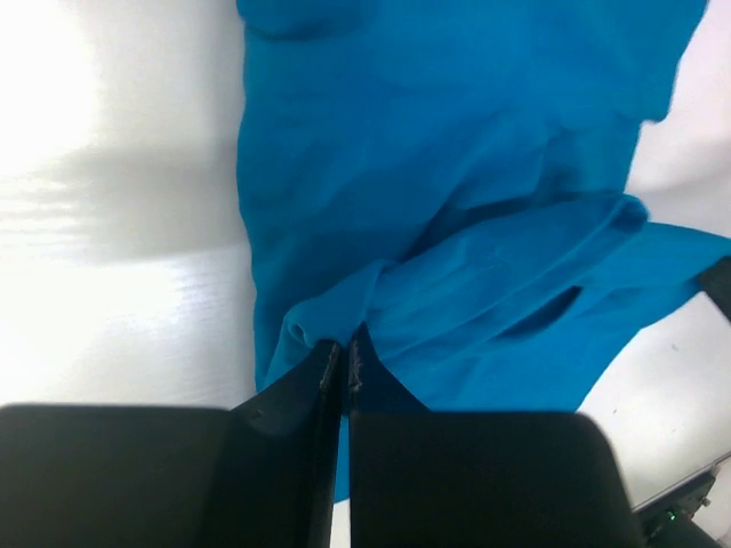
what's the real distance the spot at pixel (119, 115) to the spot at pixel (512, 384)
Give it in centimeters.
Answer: 22cm.
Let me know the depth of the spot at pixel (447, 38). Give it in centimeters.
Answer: 16cm.
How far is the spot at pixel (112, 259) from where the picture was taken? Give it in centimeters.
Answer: 15cm.
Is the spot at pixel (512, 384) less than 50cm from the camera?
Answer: Yes.
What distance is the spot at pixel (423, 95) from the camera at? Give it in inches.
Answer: 6in.
